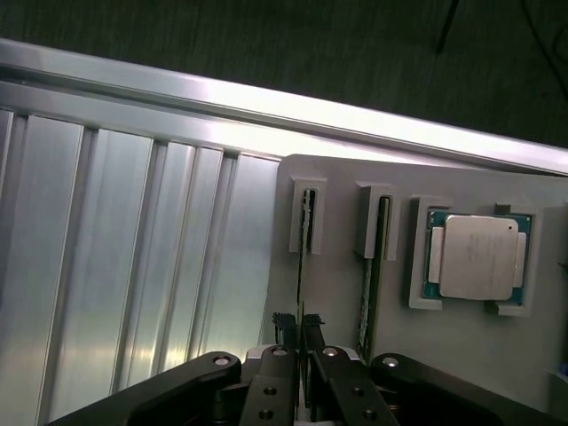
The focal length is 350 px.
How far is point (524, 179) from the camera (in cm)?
18.8
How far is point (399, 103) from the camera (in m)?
1.022
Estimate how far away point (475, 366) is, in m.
0.190
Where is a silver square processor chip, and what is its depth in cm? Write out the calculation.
Pixel: (480, 243)
Edge pixels: (475, 299), (481, 216)
Apparent size = √((481 − 475)² + (299 − 216)²) = 83 px
True size ≈ 4.2 cm
Distance from the camera = focal length × true size / apparent size = 350 × 4.2 / 83 = 17.7 cm
